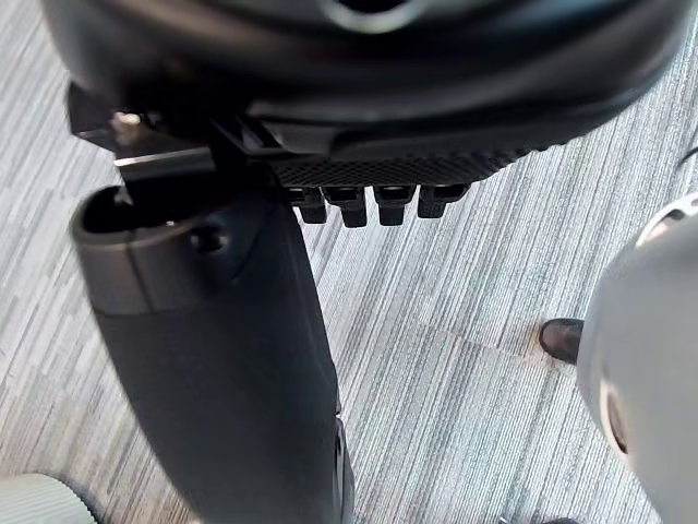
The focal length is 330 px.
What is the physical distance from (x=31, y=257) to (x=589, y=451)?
1431 millimetres

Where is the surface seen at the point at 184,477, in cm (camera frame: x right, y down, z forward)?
(-3.5, 4.3, 6.7)

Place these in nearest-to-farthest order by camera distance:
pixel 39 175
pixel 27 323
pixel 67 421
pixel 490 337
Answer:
pixel 490 337
pixel 67 421
pixel 27 323
pixel 39 175

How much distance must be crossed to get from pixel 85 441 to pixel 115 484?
0.425 feet

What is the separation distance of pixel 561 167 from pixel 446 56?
66.1 cm

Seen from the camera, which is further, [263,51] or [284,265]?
[284,265]

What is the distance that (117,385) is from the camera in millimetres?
738

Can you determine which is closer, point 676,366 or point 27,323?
point 676,366

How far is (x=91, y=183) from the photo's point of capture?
3.146 ft

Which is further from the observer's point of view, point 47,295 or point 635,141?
point 47,295

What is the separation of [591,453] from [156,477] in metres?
0.78

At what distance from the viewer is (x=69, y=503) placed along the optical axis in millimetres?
649

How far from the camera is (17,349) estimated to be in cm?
88.3

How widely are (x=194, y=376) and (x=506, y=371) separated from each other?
566 millimetres

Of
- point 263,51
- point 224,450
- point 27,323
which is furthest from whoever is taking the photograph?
point 27,323

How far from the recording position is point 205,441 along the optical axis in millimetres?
64

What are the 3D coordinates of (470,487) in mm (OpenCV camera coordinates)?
(176, 338, 511)

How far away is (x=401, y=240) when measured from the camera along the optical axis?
63.0 cm

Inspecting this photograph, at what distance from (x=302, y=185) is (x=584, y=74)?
0.06 m

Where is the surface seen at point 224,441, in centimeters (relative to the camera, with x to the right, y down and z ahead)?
(-2.6, 3.3, 6.4)

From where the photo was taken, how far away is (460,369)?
55.0 centimetres

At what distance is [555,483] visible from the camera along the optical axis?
0.48 meters

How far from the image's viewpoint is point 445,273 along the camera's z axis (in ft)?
1.95
